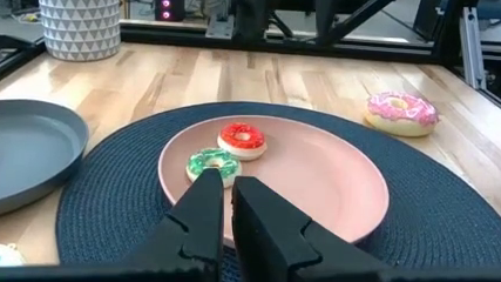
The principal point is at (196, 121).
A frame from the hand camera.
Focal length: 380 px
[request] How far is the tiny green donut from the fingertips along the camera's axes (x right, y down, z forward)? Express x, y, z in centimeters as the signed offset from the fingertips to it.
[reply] (0.5, 1.6, 25.4)
